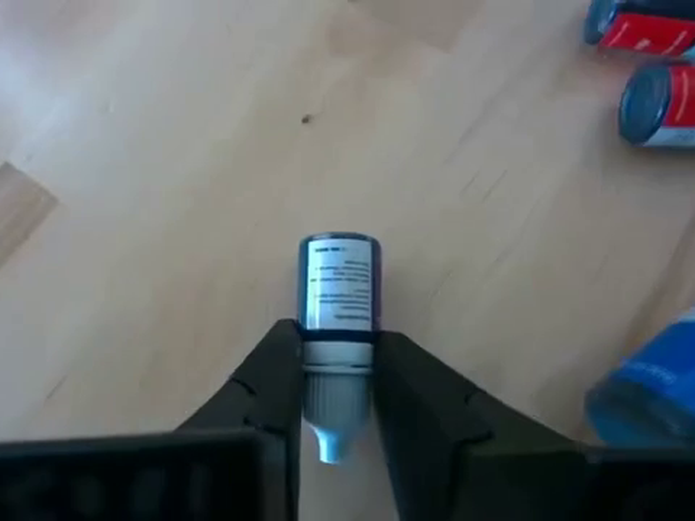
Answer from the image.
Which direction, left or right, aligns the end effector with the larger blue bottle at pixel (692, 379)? Right
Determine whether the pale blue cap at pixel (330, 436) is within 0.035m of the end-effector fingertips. Yes
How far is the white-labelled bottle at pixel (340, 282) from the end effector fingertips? 2.2cm
